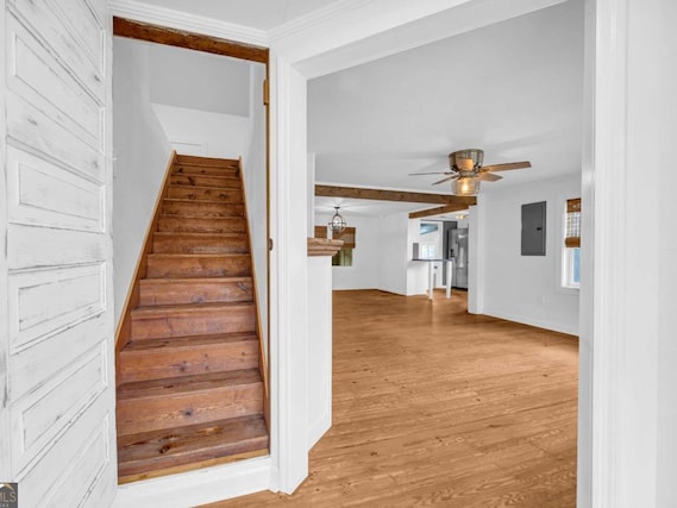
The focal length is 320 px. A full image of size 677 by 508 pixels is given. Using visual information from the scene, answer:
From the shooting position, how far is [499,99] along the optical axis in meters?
2.32

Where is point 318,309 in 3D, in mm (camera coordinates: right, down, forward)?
(-129, 334, 1889)

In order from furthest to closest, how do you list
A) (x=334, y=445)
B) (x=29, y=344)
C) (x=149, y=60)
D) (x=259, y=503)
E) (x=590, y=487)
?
(x=149, y=60) > (x=334, y=445) > (x=259, y=503) > (x=590, y=487) > (x=29, y=344)

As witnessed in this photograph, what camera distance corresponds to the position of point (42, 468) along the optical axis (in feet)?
2.57

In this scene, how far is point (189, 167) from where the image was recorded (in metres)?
3.80

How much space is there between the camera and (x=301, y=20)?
4.50 ft

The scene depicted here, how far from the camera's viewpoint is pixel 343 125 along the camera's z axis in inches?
110

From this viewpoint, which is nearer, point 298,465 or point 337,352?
point 298,465

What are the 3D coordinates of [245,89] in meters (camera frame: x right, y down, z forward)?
(-1.11, -1.94, 3.68)

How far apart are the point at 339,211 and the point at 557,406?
6.47 m

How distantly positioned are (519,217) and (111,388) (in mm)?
5733

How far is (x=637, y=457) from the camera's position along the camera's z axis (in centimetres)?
92

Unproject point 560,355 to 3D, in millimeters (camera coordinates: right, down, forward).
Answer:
(2437, 1116, 3638)

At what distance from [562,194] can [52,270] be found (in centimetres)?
555

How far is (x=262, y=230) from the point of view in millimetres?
1976

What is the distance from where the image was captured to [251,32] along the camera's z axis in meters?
1.45

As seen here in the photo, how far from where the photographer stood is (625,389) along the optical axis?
36.1 inches

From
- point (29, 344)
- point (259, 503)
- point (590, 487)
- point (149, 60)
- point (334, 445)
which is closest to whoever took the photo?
point (29, 344)

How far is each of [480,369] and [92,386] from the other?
122 inches

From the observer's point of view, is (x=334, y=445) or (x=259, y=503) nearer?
(x=259, y=503)

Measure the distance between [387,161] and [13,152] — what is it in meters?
3.62

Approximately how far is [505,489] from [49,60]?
2.40 meters

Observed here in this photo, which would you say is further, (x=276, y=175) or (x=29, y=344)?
(x=276, y=175)
